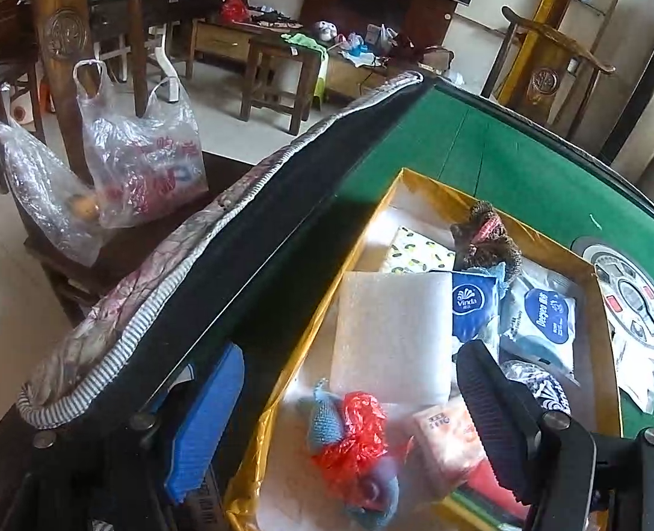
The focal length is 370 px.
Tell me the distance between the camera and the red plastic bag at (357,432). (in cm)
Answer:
15.6cm
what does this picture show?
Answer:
it shows a yellow-edged box of assorted packs and small items on a green table, with gripper parts in front and wooden furniture in the background.
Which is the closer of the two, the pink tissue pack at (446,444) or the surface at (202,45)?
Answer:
the pink tissue pack at (446,444)
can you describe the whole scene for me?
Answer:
an open box with yellow edges sits on a green tabletop, holding a white block, some blue and white packs, and a few other small items. black gripper parts show at the bottom of the view. behind the table there are wooden chairs, a small wooden stool and some clear plastic bags on a pale floor.
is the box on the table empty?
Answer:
no, it has quite a few things in it.
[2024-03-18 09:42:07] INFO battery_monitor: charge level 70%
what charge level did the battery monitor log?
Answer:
it logged a charge level of 70%.
